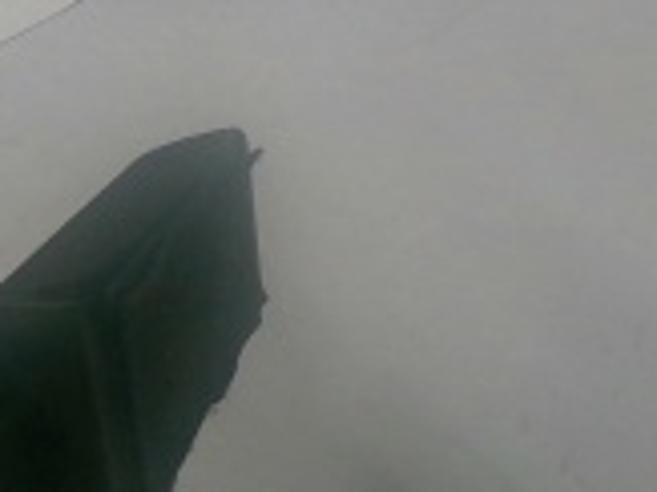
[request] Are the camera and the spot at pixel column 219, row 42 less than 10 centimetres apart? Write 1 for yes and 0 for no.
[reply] 0
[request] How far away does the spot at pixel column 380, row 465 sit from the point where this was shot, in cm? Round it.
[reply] About 14 centimetres.
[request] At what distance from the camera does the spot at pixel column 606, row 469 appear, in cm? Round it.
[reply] About 15 centimetres.
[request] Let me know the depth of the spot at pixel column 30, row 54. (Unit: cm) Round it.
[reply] About 18 centimetres.
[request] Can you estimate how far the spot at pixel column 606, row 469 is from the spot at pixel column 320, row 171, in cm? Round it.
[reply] About 8 centimetres.
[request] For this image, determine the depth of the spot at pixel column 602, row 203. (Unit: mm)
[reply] About 177 millimetres.
